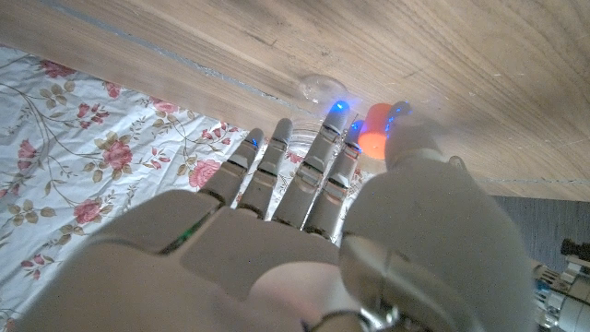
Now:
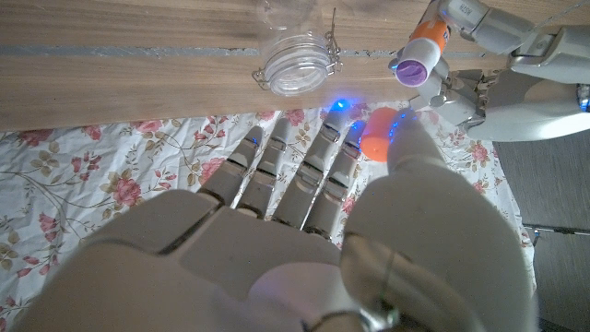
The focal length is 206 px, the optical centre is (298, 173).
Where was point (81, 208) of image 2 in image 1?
[67, 152]
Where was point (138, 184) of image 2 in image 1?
[131, 153]
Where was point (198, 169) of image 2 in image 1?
[193, 163]
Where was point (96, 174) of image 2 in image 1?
[97, 127]
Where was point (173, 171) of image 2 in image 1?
[169, 155]
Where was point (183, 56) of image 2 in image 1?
[226, 81]
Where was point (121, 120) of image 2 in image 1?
[142, 91]
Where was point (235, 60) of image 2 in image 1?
[266, 100]
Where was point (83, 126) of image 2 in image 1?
[105, 81]
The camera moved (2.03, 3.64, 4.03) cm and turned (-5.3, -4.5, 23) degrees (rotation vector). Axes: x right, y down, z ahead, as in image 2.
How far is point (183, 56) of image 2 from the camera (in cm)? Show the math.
In image 1: (226, 81)
Lens distortion: small, but non-square pixels can throw off triangulation
Estimated depth ≈ 29.3 cm
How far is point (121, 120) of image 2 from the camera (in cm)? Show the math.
In image 1: (142, 91)
Lens distortion: small, but non-square pixels can throw off triangulation
Estimated depth ≈ 44.9 cm
